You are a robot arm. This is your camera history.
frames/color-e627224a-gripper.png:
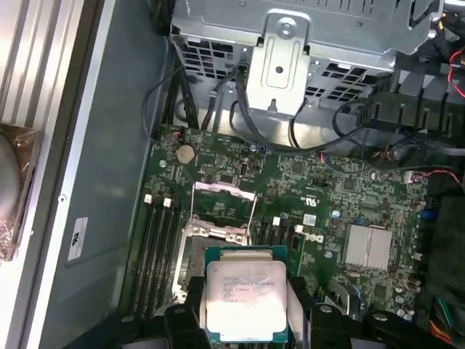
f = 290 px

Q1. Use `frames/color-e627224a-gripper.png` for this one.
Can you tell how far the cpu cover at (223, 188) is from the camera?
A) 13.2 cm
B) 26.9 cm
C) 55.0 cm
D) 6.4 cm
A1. B

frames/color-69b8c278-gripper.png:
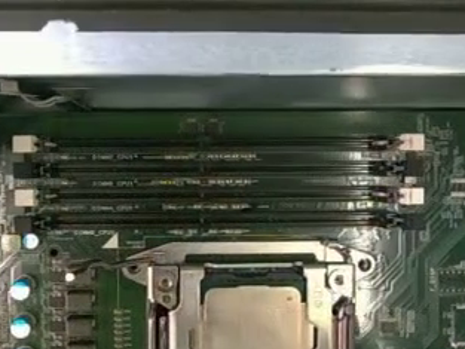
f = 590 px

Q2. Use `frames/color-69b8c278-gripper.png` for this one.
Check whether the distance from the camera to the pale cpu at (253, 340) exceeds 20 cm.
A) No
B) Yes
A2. B

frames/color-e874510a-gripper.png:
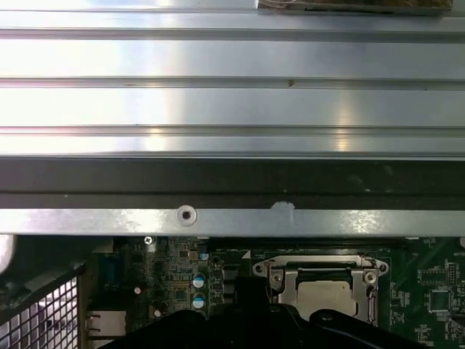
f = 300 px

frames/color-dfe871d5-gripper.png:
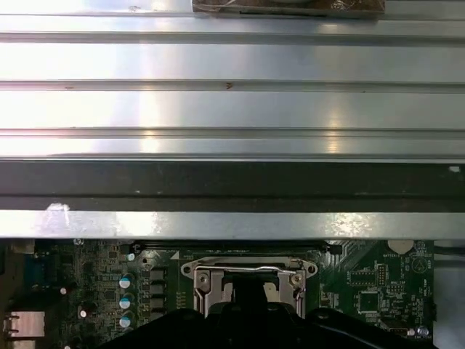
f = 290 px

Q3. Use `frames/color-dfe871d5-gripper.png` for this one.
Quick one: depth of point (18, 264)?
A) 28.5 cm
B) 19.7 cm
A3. B

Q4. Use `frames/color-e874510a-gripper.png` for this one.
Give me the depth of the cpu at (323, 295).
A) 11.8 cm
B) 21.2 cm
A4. B

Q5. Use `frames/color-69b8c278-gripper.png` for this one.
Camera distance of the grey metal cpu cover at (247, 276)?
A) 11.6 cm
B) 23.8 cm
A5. B

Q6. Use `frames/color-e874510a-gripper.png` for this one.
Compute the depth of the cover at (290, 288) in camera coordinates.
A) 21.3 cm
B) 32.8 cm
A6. A

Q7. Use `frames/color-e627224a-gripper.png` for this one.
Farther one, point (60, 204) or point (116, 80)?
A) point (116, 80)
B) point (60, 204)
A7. A

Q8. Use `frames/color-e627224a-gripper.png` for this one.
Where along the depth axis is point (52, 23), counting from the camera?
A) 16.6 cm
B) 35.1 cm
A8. B

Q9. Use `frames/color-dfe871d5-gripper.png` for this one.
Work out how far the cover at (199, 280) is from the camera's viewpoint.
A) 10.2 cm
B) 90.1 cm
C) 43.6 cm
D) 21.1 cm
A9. D

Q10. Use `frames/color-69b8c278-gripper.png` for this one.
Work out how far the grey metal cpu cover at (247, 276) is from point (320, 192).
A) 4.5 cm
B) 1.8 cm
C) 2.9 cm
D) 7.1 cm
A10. A

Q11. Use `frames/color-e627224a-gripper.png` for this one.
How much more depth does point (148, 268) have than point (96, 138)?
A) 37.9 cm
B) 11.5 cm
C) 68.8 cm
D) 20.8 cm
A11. B

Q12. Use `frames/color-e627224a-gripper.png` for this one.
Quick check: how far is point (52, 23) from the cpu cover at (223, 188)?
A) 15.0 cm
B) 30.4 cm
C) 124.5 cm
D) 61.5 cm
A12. B

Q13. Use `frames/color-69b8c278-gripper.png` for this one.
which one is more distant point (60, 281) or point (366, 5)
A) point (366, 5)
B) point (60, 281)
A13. B

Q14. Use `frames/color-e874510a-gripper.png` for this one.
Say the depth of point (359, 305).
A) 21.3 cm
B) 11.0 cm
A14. A

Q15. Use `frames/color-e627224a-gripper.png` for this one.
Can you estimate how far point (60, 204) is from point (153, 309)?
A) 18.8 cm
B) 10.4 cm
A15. A

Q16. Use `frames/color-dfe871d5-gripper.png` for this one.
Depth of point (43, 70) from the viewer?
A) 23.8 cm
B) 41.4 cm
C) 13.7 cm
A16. A

